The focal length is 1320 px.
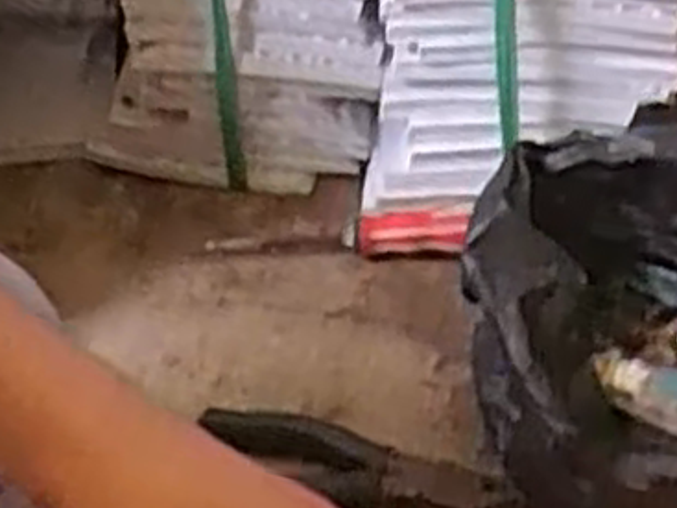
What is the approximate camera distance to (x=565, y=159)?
1.924 feet

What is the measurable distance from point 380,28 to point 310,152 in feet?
0.311

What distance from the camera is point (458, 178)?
0.709 metres

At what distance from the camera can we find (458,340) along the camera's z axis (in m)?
0.661

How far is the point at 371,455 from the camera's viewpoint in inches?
23.59

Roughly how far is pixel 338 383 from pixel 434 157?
13.7 cm

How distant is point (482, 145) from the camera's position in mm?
710

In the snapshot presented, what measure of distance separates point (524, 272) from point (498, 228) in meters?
0.023

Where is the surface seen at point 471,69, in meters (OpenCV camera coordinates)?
(0.070, -0.097, 0.690)

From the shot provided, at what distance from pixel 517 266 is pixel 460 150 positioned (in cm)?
16.7

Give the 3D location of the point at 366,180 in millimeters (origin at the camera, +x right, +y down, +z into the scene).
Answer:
(15, -40, 724)

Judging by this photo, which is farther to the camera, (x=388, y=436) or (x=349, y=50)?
(x=349, y=50)

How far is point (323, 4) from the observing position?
0.680 metres

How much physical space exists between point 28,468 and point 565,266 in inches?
9.90

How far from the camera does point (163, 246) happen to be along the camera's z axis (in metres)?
0.721

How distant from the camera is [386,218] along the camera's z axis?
0.708 m

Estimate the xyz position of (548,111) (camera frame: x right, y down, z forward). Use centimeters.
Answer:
(11.3, -7.6, 70.8)

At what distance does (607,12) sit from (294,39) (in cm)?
16.2

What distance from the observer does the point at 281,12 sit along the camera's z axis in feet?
2.236
